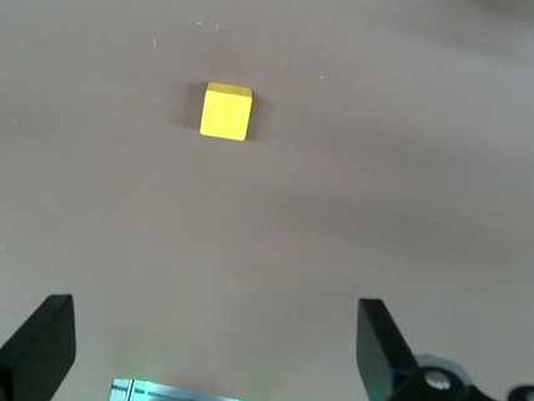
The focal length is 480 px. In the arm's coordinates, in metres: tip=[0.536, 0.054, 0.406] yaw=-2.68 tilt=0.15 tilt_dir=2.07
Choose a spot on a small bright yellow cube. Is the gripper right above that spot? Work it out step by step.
Small bright yellow cube: pixel (228, 101)
Where the gripper would land: (236, 100)
Offset right in the image ~ -0.008 m
Offset up in the image ~ -0.001 m
Image right, in the arm's axes = (cos(yaw), sin(yaw)) = (cos(-2.68), sin(-2.68)) = (-0.895, -0.445)
Image up, in the arm's axes = (-sin(yaw), cos(yaw)) = (0.445, -0.895)
Move = offset right * image right + offset up * image up = -0.008 * (-0.895, -0.445) + (-0.001) * (0.445, -0.895) = (0.007, 0.004) m
New position = tip + move = (0.536, 0.054) + (0.007, 0.004) = (0.543, 0.058) m
Length of the move = sqrt(0.007**2 + 0.004**2) = 0.008 m
Lined up (within 0.02 m)? 0.008 < 0.02, so yes
